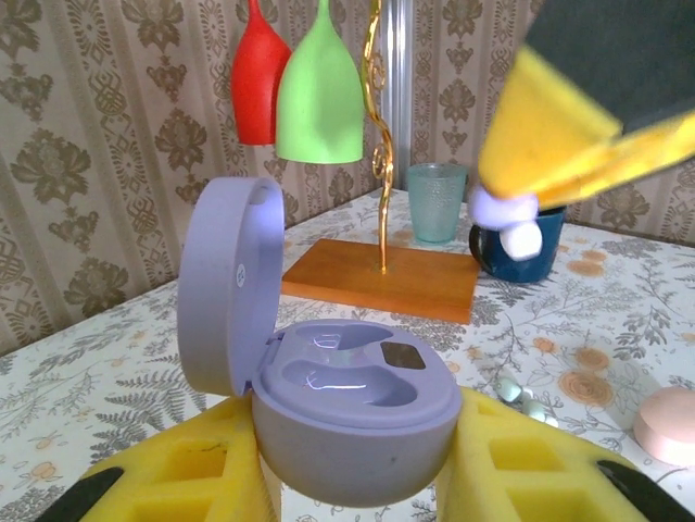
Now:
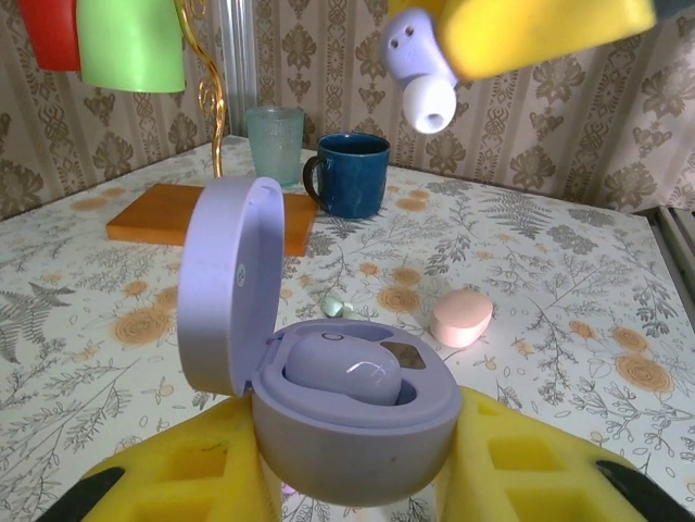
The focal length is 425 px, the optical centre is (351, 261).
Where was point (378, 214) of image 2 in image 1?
[548, 279]
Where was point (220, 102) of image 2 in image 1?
[390, 166]
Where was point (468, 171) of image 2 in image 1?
[652, 227]
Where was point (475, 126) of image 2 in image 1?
[663, 177]
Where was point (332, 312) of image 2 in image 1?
[509, 397]
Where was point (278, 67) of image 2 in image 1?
[434, 121]
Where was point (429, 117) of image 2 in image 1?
moved
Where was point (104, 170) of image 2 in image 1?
hidden
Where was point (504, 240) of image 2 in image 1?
out of view
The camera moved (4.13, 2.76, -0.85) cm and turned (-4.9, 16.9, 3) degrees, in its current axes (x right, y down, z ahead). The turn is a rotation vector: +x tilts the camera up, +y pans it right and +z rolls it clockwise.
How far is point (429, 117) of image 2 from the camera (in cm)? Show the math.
In image 1: it moved, so can't triangulate
Estimated depth ≈ 9.5 cm
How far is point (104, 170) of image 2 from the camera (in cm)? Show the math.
In image 1: hidden, so can't triangulate
Estimated depth ≈ 59.7 cm
